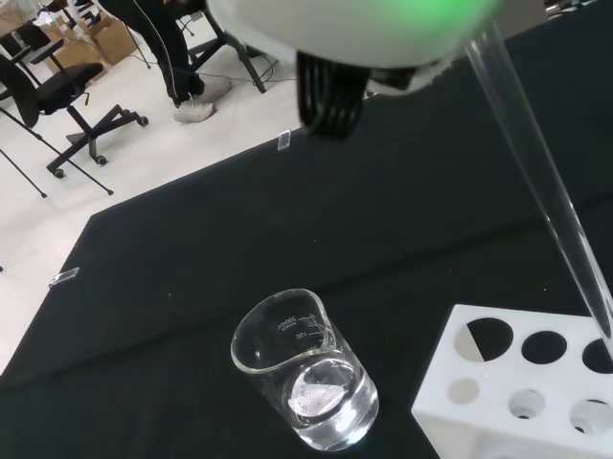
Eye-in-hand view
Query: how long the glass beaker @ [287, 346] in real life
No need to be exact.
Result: roughly 114 mm
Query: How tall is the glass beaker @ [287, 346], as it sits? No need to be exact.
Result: roughly 98 mm
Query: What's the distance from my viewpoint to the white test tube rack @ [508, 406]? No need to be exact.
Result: roughly 276 mm
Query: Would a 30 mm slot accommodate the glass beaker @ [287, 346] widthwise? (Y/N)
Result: N
